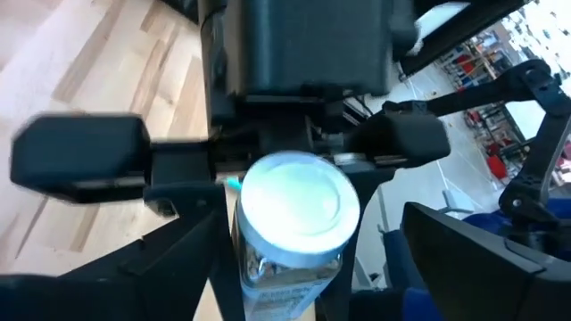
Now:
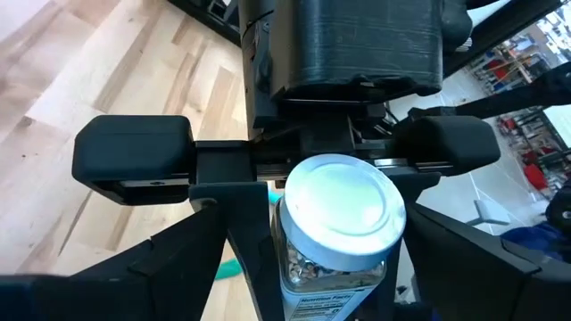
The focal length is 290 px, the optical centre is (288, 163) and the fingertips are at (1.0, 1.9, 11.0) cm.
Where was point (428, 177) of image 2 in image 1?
[382, 173]
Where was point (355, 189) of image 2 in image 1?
[310, 188]
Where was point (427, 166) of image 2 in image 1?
[385, 160]
